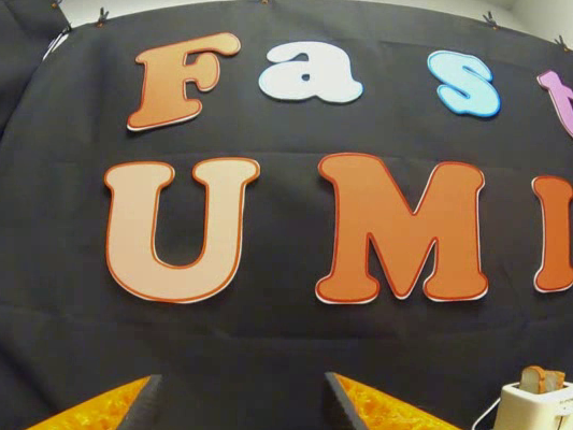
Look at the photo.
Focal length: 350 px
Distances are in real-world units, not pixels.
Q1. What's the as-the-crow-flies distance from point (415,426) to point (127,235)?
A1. around 658mm

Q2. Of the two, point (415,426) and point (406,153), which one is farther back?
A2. point (406,153)

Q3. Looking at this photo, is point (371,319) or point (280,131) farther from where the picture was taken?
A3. point (280,131)

